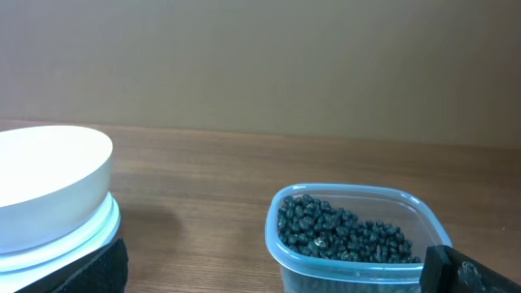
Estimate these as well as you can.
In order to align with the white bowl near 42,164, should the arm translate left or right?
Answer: Left.
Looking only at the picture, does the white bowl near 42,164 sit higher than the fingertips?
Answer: Yes.
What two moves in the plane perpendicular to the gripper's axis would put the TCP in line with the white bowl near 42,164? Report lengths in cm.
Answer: Left by 28.3 centimeters; down by 10.3 centimeters.
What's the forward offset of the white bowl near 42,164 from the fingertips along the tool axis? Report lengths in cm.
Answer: 25.0 centimeters.
